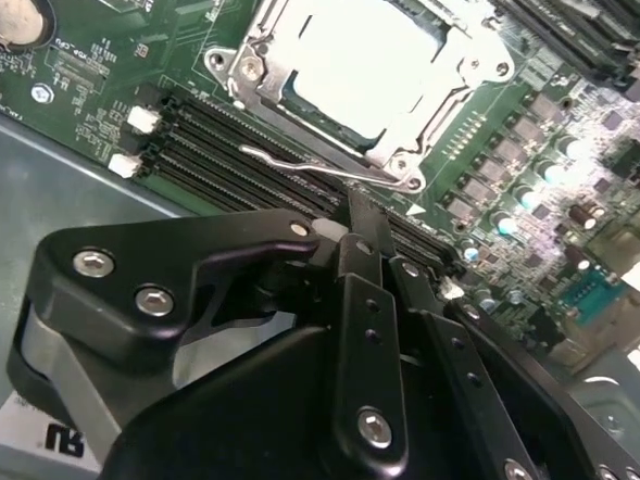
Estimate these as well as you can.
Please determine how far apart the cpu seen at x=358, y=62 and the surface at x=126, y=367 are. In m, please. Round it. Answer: 0.13 metres
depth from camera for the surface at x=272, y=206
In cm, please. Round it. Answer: 19 centimetres
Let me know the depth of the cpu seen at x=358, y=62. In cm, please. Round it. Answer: 16 centimetres
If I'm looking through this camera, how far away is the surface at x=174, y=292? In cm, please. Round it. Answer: 7 centimetres
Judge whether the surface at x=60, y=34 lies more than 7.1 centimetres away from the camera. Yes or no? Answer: yes
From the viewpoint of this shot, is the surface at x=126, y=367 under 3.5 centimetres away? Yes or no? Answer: no
